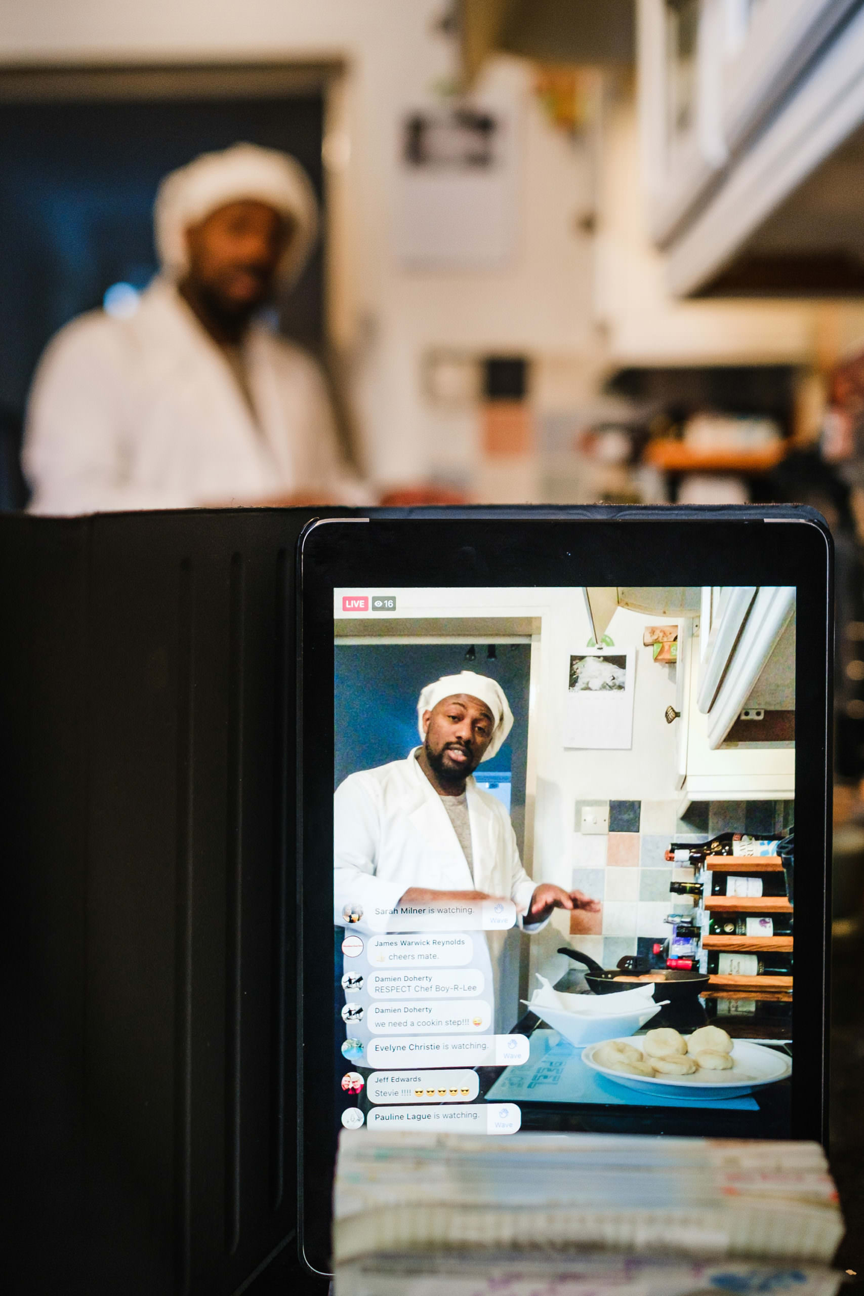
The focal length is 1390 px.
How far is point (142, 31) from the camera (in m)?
2.04
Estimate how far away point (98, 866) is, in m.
0.46
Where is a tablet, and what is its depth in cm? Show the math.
Position in the image: (562, 828)
Endpoints: (516, 1129), (604, 512)
Apparent span = sqrt((604 - 516)**2 + (1129 - 512)**2) = 623 px
Actual span ~ 20.7 cm
Distance from the camera = focal length * actual span / apparent span = 1390 * 20.7 / 623 = 46.2 cm
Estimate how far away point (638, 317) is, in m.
1.50
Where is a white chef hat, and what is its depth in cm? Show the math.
Position in the image: (235, 187)
Endpoints: (153, 209), (314, 195)
Apparent span = sqrt((314 - 153)**2 + (209 - 195)**2) = 162 px
Actual span ~ 23.0 cm
Distance from the camera = focal length * actual span / apparent span = 1390 * 23.0 / 162 = 197.3 cm
